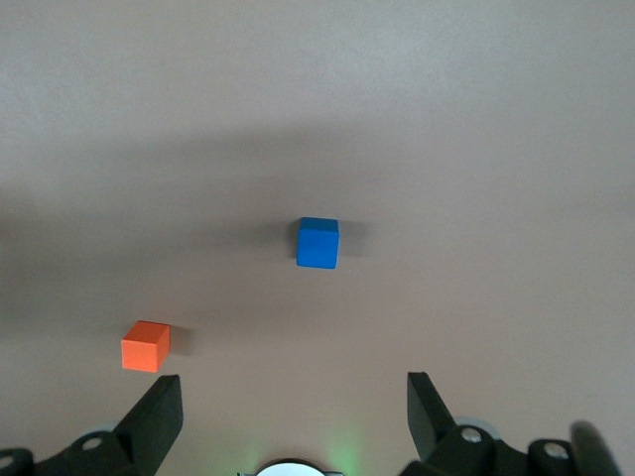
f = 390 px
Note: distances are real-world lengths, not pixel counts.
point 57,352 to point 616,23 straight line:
871 mm
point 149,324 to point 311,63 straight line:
429 mm
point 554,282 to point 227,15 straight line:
543 mm
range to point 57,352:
602 mm
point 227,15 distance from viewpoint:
427 mm
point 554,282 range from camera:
534 mm
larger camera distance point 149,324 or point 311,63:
point 149,324
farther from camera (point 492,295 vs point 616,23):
point 492,295
